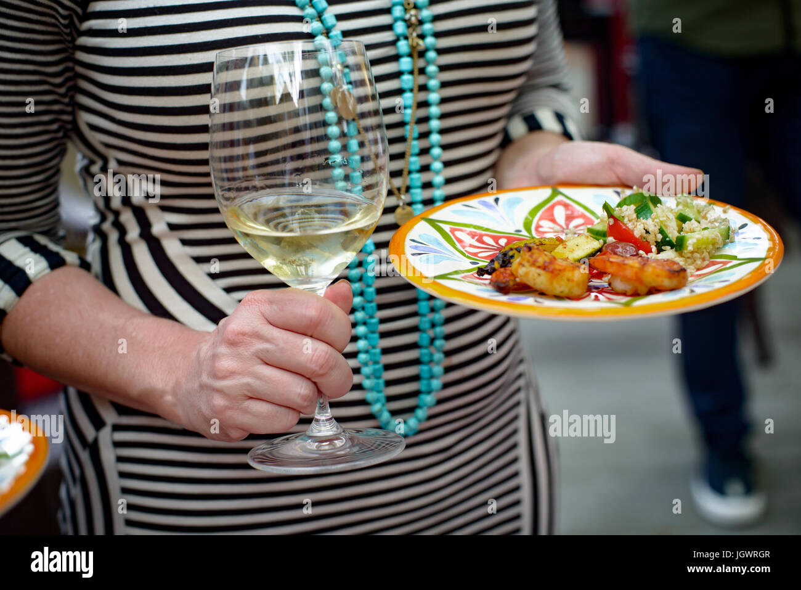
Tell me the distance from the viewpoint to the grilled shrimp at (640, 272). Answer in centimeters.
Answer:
65.4 centimeters.
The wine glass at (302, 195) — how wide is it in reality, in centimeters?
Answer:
9.1 centimeters.
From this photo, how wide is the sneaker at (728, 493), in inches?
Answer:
4.0 inches.
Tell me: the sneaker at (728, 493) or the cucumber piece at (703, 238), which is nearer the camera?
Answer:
The cucumber piece.
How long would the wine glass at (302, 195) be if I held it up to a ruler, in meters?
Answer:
0.235 meters.
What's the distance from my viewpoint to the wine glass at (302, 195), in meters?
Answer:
0.618 meters.
